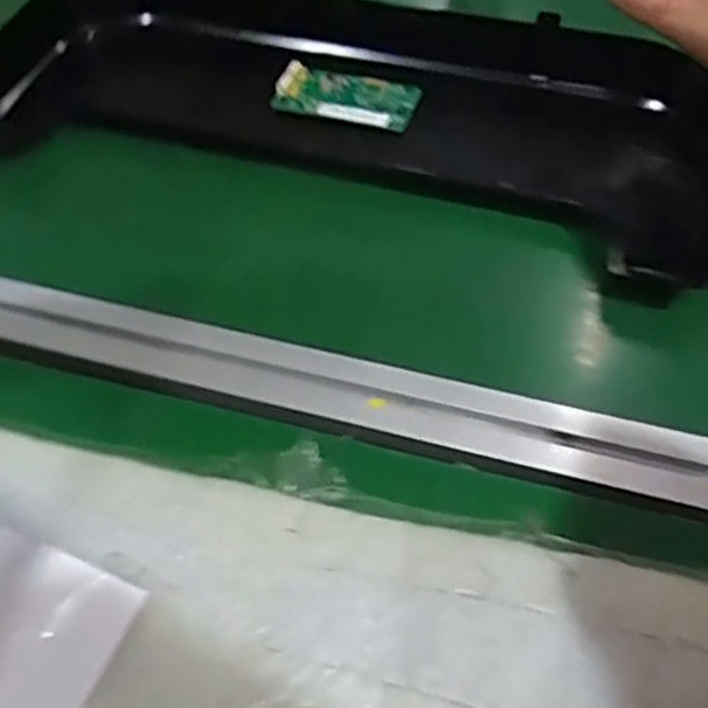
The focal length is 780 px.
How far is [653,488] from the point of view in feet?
1.208

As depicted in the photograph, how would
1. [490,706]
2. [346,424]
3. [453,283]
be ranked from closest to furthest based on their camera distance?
[490,706] < [346,424] < [453,283]

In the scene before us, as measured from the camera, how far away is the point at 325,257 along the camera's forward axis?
496 mm

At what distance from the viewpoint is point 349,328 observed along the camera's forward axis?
49.8 cm

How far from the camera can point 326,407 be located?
0.403 m

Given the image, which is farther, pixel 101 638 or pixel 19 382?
pixel 19 382

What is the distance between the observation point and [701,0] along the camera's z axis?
1.312 ft

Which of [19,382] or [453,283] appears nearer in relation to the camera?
[19,382]

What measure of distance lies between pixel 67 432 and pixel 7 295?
10.7cm

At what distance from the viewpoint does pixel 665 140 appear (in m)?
0.526

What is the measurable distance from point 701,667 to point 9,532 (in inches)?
12.04

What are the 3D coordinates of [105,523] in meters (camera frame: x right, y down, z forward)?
(-0.116, 0.080, 0.360)

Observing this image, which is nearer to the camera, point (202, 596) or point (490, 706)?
point (490, 706)

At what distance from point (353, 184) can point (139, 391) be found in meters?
0.189

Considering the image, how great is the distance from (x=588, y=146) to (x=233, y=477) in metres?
0.336

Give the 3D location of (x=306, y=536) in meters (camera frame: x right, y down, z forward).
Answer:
(-0.022, 0.084, 0.353)

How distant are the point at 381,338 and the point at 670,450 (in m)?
0.189

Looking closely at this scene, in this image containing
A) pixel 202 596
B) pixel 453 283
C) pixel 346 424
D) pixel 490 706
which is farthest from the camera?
pixel 453 283

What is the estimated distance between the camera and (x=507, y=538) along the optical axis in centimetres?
34.8

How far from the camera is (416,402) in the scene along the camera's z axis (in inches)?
15.85

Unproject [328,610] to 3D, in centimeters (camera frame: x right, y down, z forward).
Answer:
(-1.1, 11.0, 32.9)

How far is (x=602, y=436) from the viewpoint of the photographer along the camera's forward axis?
15.10 inches

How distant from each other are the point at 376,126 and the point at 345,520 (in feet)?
0.926
